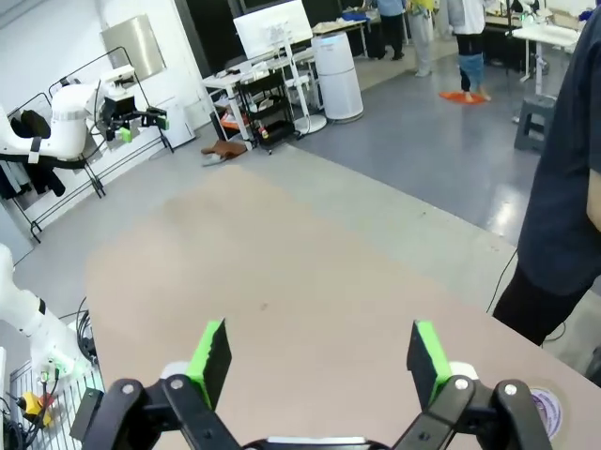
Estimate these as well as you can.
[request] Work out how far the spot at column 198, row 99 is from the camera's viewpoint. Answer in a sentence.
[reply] The camera sees the spot at column 198, row 99 at a depth of 4.04 m.
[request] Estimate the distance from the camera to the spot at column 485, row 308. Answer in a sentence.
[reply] The distance between the camera and the spot at column 485, row 308 comes out to 1.39 m.
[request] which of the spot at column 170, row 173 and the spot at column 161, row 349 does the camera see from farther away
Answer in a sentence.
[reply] Of the spot at column 170, row 173 and the spot at column 161, row 349, the one sitting further away is the spot at column 170, row 173.
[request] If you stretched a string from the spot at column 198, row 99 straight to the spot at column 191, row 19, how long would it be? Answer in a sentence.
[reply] The 3D distance between the spot at column 198, row 99 and the spot at column 191, row 19 comes to 1.11 m.
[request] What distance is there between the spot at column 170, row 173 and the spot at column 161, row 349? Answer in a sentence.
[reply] The estimated distance from the spot at column 161, row 349 to the spot at column 170, row 173 is 3.08 m.
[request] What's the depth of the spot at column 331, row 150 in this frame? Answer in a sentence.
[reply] The estimated depth of the spot at column 331, row 150 from the camera is 2.82 m.
